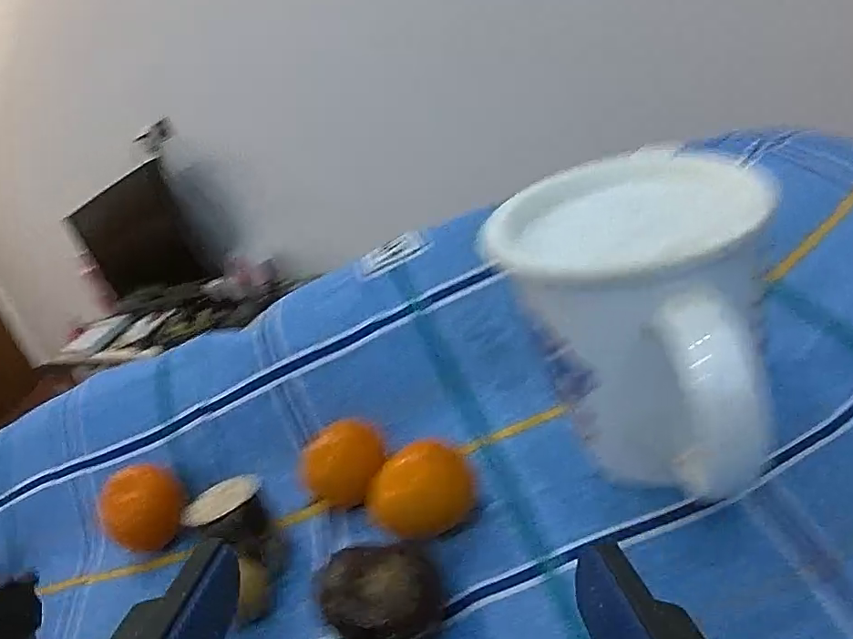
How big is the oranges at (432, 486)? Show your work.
Real size: about 4.4 cm
Opposite edges: (368, 516), (471, 468)
Size in pixels = sqrt((471 - 368)^2 + (516 - 468)^2) = 114 px
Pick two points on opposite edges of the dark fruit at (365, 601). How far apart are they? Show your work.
Real size: about 4.2 cm
Opposite edges: (317, 606), (447, 594)
Size in pixels = sqrt((447 - 317)^2 + (606 - 594)^2) = 131 px
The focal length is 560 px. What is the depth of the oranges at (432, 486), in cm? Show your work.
Depth = focal length * real size / size in pixels = 560 * 4.4 / 114 = 21.6 cm
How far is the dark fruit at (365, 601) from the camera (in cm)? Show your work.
Depth = focal length * real size / size in pixels = 560 * 4.2 / 131 = 18.0 cm
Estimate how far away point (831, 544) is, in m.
0.137
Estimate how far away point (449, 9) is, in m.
0.933
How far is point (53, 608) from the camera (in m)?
0.259
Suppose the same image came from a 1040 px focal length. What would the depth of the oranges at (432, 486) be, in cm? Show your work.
Depth = focal length * real size / size in pixels = 1040 * 4.4 / 114 = 40.1 cm
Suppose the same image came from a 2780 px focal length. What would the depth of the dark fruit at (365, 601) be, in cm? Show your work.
Depth = focal length * real size / size in pixels = 2780 * 4.2 / 131 = 89.1 cm
